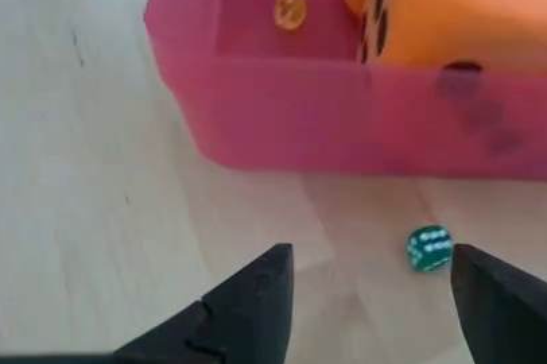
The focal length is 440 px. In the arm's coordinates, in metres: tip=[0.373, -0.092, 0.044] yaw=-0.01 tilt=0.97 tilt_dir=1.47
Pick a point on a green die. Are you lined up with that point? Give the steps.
Green die: at (430, 248)
Spot straight below the gripper: (346, 333)
Gap right in the picture ≈ 0.031 m
Gap up in the picture ≈ 0.030 m
Picture right, in the arm's axes = (cos(yaw), sin(yaw)) = (cos(-0.01), sin(-0.01)) = (1.000, -0.010)
Picture up, in the arm's axes = (-sin(yaw), cos(yaw)) = (0.010, 1.000)
Move = gap right × picture right + gap up × picture up = 0.031 × (1.000, -0.010) + 0.030 × (0.010, 1.000) = (0.031, 0.030) m
New position = tip + move = (0.373, -0.092) + (0.031, 0.030) = (0.404, -0.062) m
Distance to move = √(0.031² + 0.030²) = 0.043 m
Lined up (within 0.02 m)? 0.043 ≥ 0.02, so no
